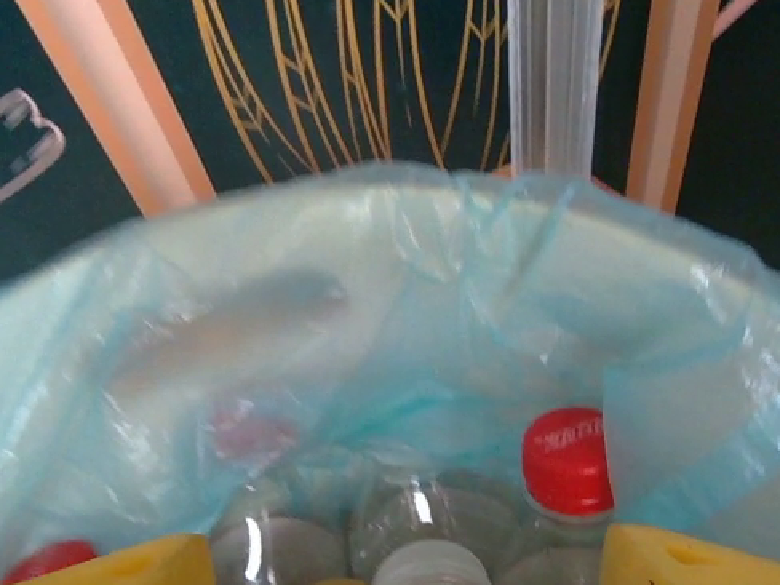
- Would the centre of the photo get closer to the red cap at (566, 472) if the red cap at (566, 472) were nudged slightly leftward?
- Yes.
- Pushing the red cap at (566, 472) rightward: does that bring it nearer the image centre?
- No.
